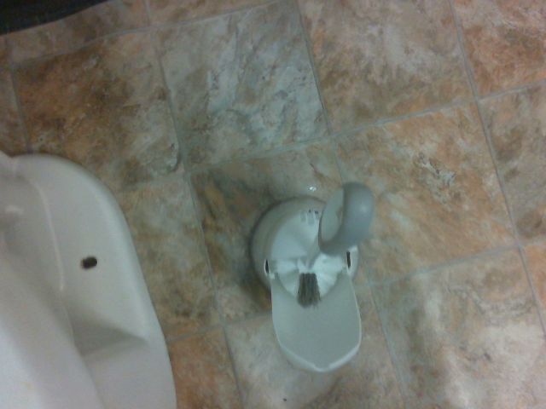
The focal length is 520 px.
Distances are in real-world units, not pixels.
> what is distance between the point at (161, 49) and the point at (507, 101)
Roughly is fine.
About 46 centimetres.
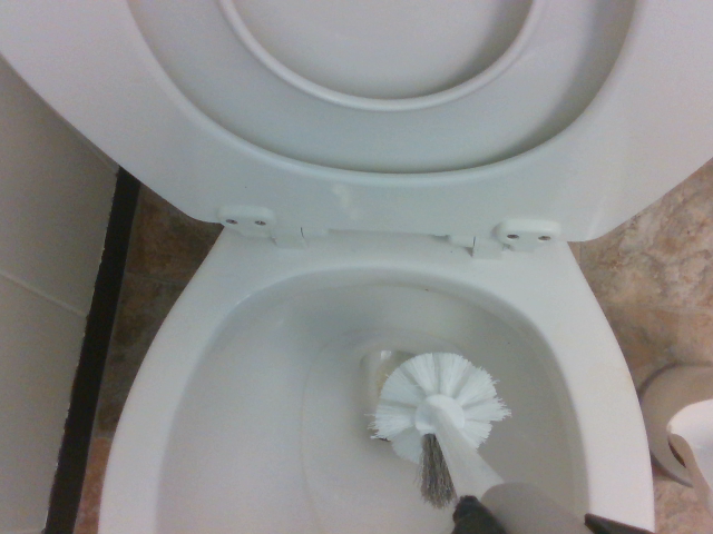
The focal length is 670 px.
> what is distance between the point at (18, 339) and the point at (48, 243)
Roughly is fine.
About 11 centimetres.
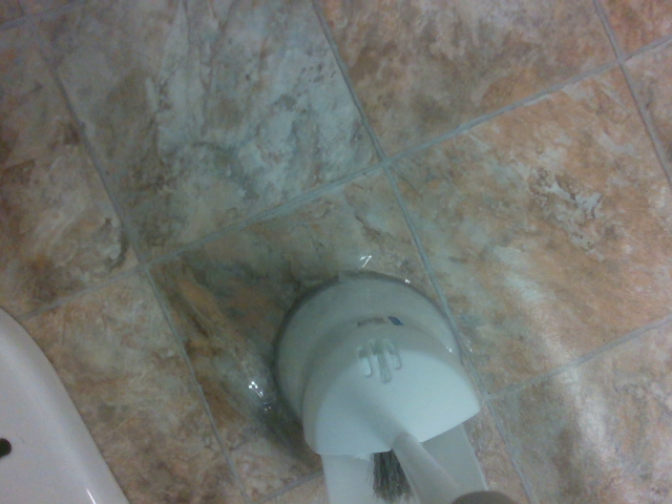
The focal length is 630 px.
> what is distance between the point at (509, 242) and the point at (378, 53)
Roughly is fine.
About 17 centimetres.
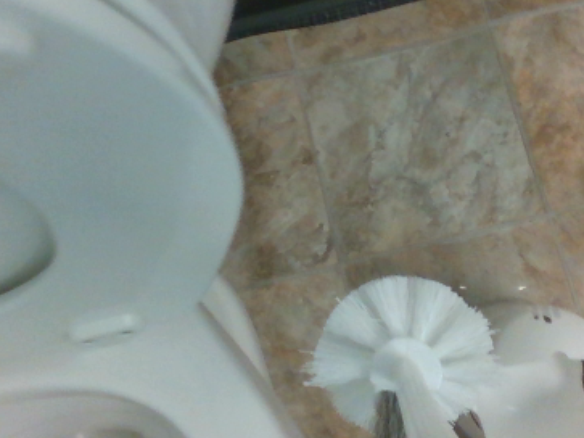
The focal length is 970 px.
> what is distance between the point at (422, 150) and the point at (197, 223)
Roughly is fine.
About 58 centimetres.
